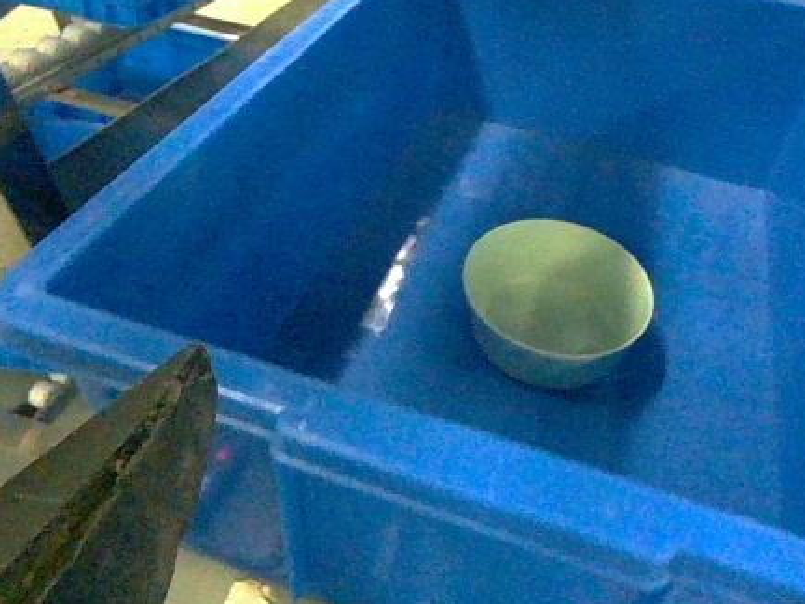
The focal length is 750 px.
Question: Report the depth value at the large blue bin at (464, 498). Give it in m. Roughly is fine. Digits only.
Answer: 0.20

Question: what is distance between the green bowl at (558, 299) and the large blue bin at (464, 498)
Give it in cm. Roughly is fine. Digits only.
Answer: 33

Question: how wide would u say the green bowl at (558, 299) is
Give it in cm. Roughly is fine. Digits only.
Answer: 12

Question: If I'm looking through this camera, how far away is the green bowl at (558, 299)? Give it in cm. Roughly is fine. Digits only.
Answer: 52

